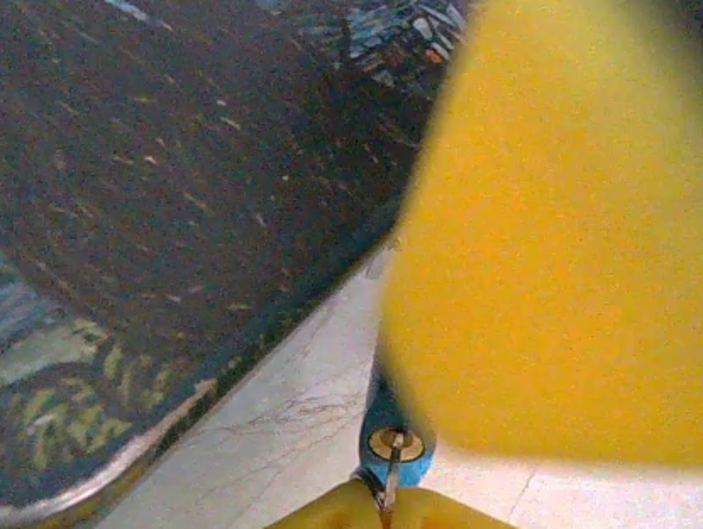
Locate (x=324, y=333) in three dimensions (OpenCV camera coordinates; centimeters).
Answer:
(-0.6, 1.6, 15.5)

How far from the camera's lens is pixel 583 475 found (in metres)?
0.169

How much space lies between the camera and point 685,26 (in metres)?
0.032

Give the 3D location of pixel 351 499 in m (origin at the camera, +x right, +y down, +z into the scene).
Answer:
(0.000, 0.030, 0.085)

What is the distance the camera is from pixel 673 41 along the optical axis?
0.032 metres

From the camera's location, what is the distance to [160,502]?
119 mm

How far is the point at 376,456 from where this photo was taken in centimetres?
9.3

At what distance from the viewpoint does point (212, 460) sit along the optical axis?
0.128 meters

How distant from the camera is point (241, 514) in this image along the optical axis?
0.409 ft

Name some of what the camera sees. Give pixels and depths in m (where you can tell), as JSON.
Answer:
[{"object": "printed box", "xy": [105, 206]}, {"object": "padlock", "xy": [395, 448], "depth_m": 0.092}, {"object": "counter", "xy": [275, 434], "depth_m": 0.136}]

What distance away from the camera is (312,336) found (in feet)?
0.501
